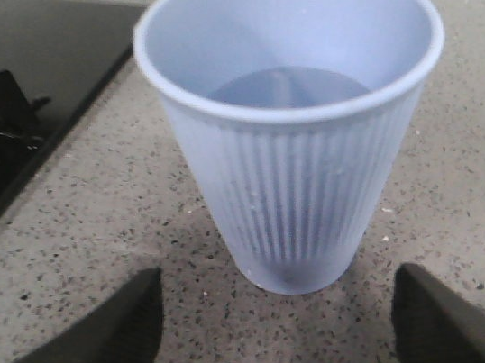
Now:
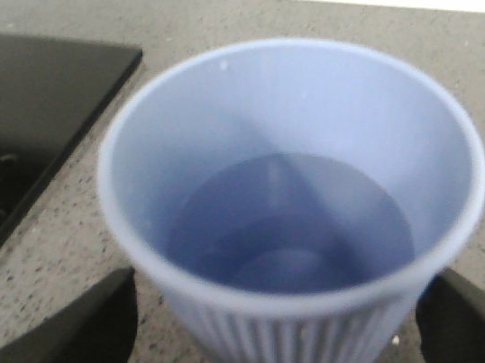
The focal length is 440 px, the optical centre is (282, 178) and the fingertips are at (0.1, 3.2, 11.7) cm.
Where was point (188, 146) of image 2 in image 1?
[204, 50]
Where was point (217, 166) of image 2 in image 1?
[229, 75]
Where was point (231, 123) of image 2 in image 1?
[241, 35]
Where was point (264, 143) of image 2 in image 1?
[270, 56]
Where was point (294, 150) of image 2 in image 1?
[296, 64]
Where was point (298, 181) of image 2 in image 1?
[299, 92]
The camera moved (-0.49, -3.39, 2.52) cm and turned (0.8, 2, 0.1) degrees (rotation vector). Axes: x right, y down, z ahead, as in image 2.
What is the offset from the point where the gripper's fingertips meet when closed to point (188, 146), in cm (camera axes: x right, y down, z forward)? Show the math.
Same point in image 1: (204, 50)
Lens distortion: small
Corrected for the turn = (204, 50) rotated by (-0.8, -2, -0.1) degrees = (188, 56)
Disparity in y = 56 - 146 = -90 px
Pixels from centre = 56 - 178 = -122 px
Depth = (focal length · move down - pixels from centre · move ahead) / disparity = (440 · (-3.39) - (-122) · 2.52) / (-90) = (-1491.6 - (-307.44)) / (-90) = -1184.16 / (-90) = 13.2 cm
Right of the camera = (x - centre x) · depth / focal length = (188 - 282) · 13.2 / 440 = -2.8 cm
Down from the camera = (y - centre y) · depth / focal length = (146 - 178) · 13.2 / 440 = -1.0 cm
From the fingertips = (right, down, depth) - fingertips = (-2.8, -1.0, 13.2) - (0.1, 3.2, 11.7) = (-2.9, -4.2, 1.5) cm
Between the fingers? no
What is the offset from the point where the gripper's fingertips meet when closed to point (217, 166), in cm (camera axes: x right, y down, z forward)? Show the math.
Same point in image 1: (229, 75)
Lens distortion: small
Corrected for the turn = (229, 75) rotated by (-0.8, -2, -0.1) degrees = (213, 81)
Disparity in y = 81 - 166 = -85 px
Pixels from centre = 81 - 178 = -97 px
Depth = (focal length · move down - pixels from centre · move ahead) / disparity = (440 · (-3.39) - (-97) · 2.52) / (-85) = (-1491.6 - (-244.44)) / (-85) = -1247.16 / (-85) = 14.7 cm
Right of the camera = (x - centre x) · depth / focal length = (217 - 282) · 14.7 / 440 = -2.2 cm
Down from the camera = (y - centre y) · depth / focal length = (166 - 178) · 14.7 / 440 = -0.4 cm
From the fingertips = (right, down, depth) - fingertips = (-2.2, -0.4, 14.7) - (0.1, 3.2, 11.7) = (-2.3, -3.6, 3.0) cm
Between the fingers? no
